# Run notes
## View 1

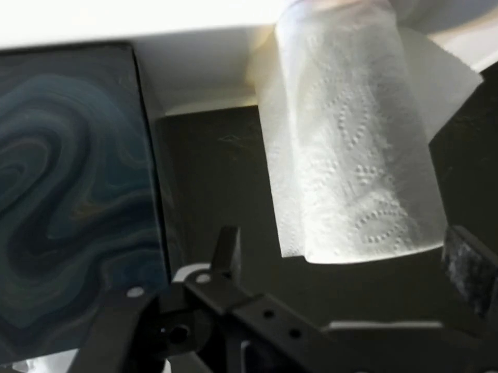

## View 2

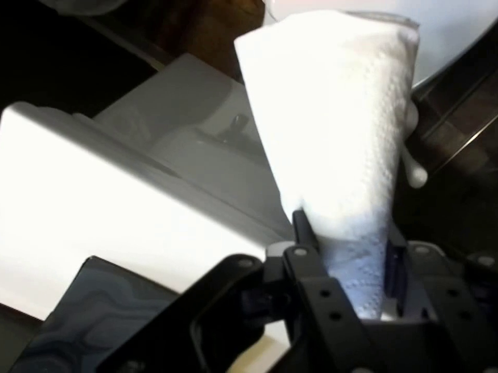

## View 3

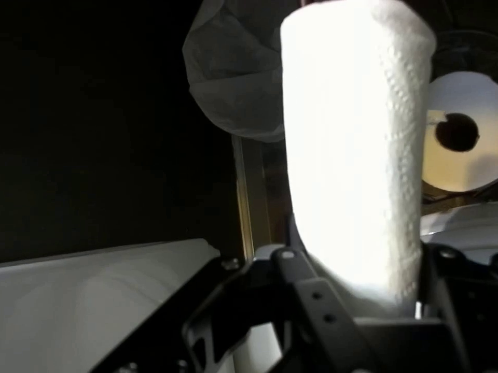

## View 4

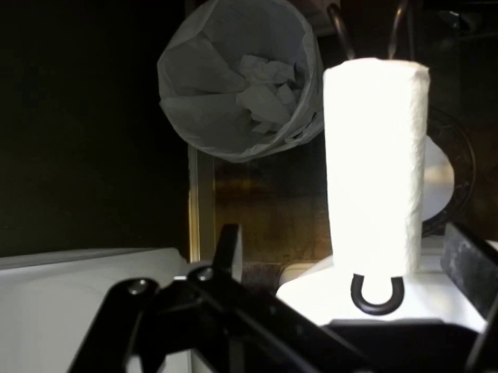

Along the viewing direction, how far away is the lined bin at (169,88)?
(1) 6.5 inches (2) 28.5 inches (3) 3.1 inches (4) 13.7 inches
2
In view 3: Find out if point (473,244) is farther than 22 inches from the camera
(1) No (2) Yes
1
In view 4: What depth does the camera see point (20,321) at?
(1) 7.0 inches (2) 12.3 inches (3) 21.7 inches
2
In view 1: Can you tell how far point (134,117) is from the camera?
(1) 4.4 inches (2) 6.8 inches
2
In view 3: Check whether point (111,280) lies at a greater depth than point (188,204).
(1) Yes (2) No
2
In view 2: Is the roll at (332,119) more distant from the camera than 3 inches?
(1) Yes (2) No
1
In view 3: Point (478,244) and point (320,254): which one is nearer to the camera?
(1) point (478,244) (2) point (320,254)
2
